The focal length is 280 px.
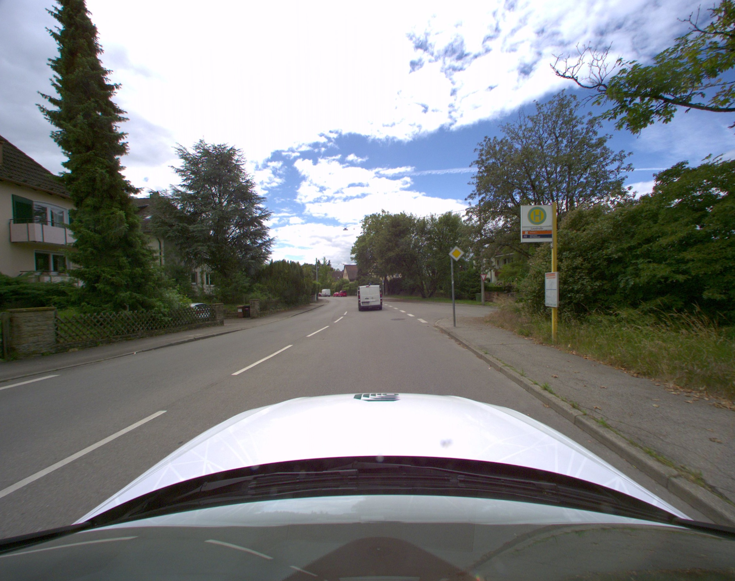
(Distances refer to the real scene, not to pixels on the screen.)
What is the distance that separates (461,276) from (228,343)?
35.0 m

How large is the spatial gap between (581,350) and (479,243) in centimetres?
743

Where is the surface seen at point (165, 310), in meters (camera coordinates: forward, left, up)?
(11.69, 8.81, -0.89)

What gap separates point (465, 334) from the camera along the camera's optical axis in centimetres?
841

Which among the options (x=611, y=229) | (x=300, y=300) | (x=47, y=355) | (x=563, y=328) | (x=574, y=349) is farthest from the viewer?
(x=300, y=300)

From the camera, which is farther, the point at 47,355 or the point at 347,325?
the point at 347,325

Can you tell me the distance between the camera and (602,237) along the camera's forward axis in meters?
7.30

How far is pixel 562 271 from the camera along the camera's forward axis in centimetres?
765

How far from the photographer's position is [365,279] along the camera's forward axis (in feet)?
223

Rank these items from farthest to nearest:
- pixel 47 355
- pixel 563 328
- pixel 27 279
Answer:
pixel 27 279
pixel 47 355
pixel 563 328

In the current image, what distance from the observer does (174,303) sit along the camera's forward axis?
13148 mm

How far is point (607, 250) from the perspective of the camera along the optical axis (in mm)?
6644

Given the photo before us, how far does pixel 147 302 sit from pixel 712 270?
55.9 feet

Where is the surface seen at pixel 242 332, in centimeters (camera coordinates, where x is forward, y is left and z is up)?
(1281, 605, -200)

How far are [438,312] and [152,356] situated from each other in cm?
1480

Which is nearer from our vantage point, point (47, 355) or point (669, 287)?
point (669, 287)

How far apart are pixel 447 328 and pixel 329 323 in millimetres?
6215

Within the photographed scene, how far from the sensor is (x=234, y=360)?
6.48 metres

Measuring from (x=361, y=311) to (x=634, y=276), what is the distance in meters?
15.8

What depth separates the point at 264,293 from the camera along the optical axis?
880 inches

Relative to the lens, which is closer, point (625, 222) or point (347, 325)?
point (625, 222)

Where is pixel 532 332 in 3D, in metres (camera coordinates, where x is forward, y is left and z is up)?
(7.61, -4.43, -1.18)

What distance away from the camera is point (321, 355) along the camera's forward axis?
6.71 metres
